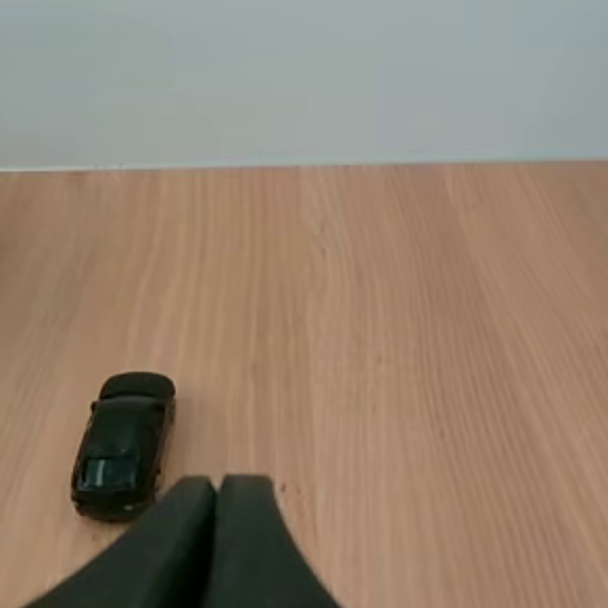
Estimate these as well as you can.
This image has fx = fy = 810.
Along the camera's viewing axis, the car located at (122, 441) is 0.272 m out.
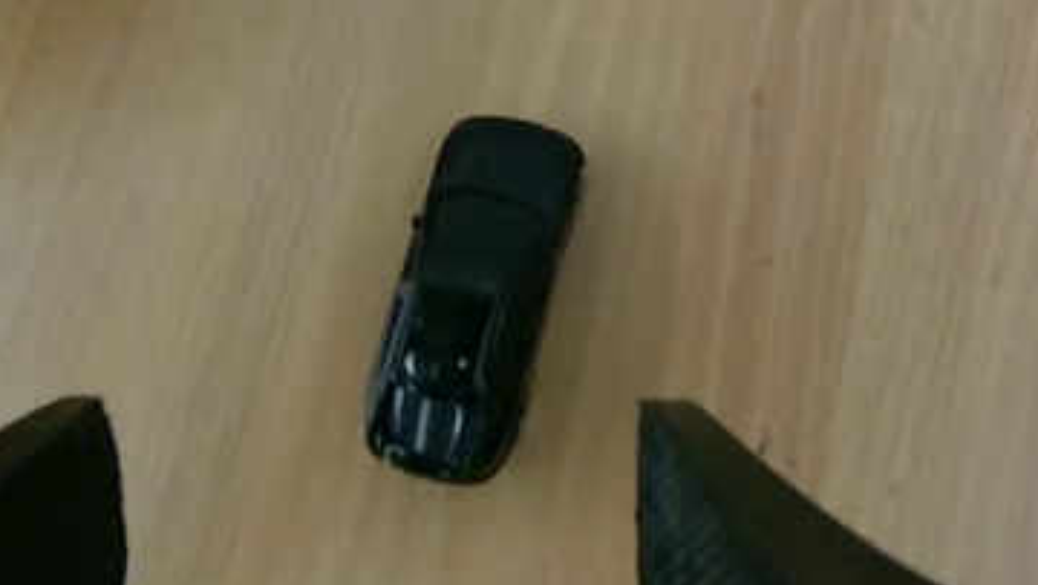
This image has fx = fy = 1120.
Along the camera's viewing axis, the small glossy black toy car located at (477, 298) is 0.194 m out.
